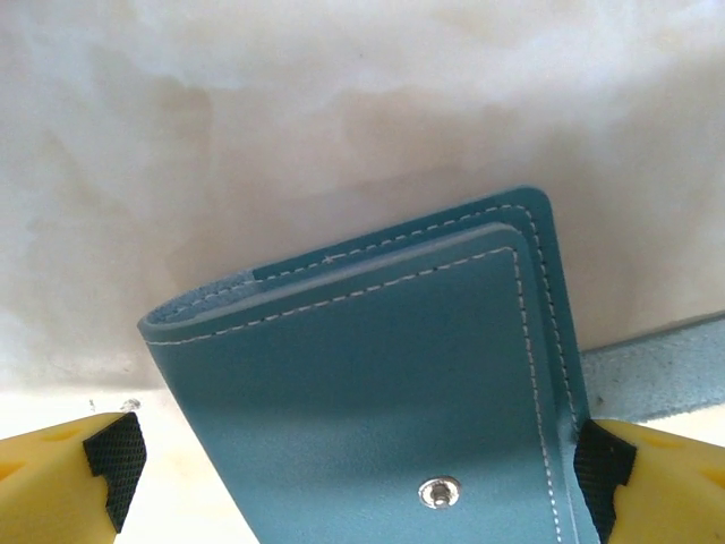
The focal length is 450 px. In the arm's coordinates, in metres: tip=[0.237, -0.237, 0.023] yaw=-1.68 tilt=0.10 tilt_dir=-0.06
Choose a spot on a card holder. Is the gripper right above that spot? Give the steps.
Card holder: pixel (378, 385)
Going straight down, the gripper lands at: (358, 438)
Error right in the picture ≈ 0.003 m
Error up in the picture ≈ 0.016 m
Picture right, in the arm's axes = (cos(yaw), sin(yaw)) = (cos(-1.68), sin(-1.68)) = (-0.109, -0.994)
Picture up, in the arm's axes = (-sin(yaw), cos(yaw)) = (0.994, -0.109)
Move = error right · picture right + error up · picture up = 0.003 · (-0.109, -0.994) + 0.016 · (0.994, -0.109) = (0.016, -0.005) m
Goal = tip + move = (0.237, -0.237) + (0.016, -0.005) = (0.253, -0.242) m
Distance to move = √(0.016² + (-0.005)²) = 0.017 m
Lined up (within 0.02 m)? 0.017 < 0.02, so yes
